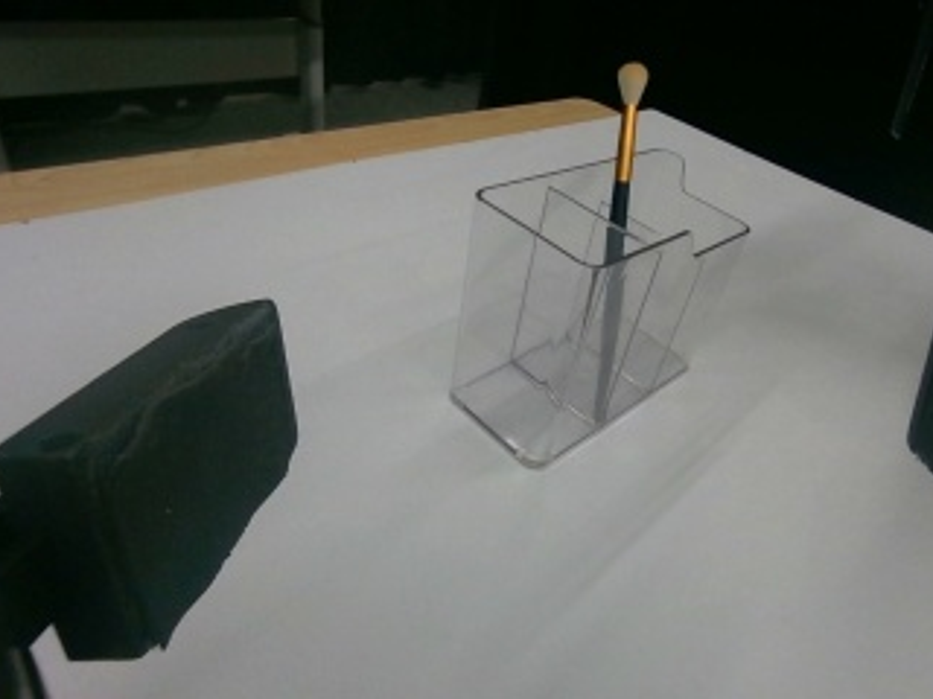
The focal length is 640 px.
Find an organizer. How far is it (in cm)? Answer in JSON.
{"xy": [584, 313], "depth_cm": 21.9}
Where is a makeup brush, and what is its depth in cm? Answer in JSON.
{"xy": [631, 77], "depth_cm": 28.2}
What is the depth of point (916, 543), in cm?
28.0
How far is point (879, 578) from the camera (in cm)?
26.0
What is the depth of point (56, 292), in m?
0.294
